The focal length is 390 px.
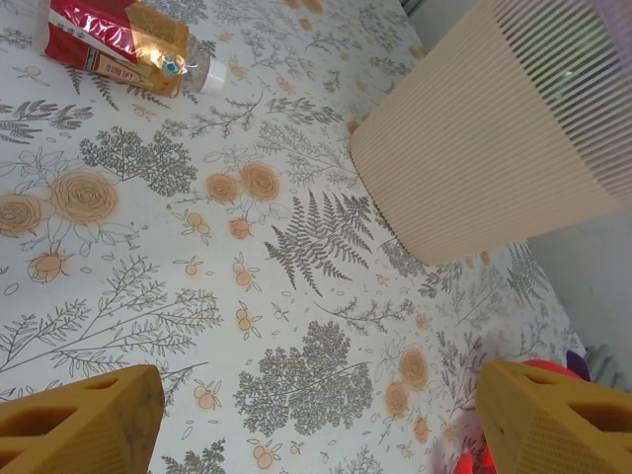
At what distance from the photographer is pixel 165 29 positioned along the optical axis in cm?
29.4

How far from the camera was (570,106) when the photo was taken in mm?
285

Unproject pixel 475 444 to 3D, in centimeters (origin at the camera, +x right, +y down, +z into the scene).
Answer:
(16.8, 21.3, 39.5)

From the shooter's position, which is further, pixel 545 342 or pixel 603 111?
pixel 545 342

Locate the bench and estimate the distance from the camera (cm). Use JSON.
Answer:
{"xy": [148, 296], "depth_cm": 26.9}

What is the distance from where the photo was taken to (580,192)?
12.30 inches

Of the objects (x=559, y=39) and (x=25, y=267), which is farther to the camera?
(x=559, y=39)

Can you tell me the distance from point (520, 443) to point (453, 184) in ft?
1.069

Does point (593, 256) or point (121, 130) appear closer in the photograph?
point (121, 130)

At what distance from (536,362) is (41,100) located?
1.656ft

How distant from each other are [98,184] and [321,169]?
22.0 centimetres

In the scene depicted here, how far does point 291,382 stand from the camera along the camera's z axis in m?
0.306

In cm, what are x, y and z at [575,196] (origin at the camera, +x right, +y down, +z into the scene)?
(21.6, -3.4, 31.6)

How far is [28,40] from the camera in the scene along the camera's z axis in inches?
11.37

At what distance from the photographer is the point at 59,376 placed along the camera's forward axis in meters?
0.224

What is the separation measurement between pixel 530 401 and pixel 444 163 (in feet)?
1.059

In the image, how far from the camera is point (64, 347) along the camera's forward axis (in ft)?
0.756

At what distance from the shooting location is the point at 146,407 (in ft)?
0.284
